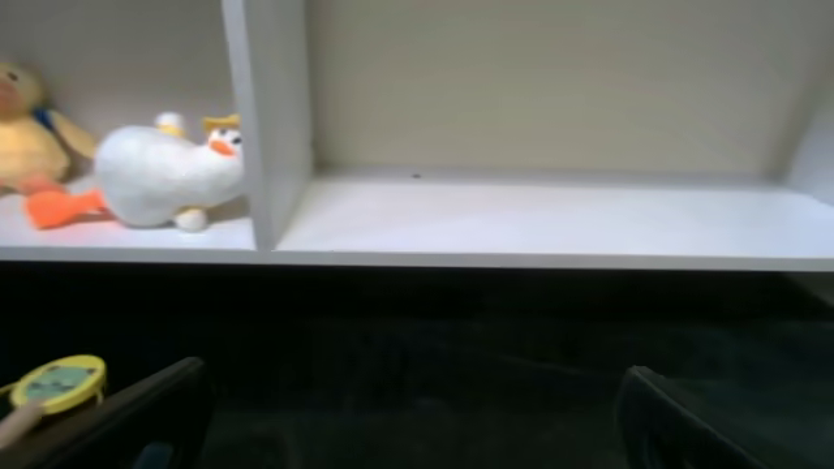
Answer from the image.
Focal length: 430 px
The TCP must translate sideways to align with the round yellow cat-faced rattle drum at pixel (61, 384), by 244 millimetres to the left.
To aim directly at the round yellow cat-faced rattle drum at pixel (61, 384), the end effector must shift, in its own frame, down.
